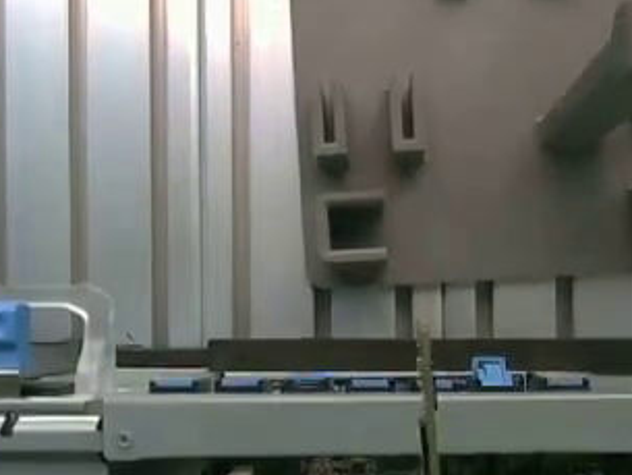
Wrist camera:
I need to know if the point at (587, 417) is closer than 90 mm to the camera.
no
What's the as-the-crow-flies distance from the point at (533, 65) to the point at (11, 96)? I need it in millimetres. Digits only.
255
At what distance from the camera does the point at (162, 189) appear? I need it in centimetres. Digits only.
42
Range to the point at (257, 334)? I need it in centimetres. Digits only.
40
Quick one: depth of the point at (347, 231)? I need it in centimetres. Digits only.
38
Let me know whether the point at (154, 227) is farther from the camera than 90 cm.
no
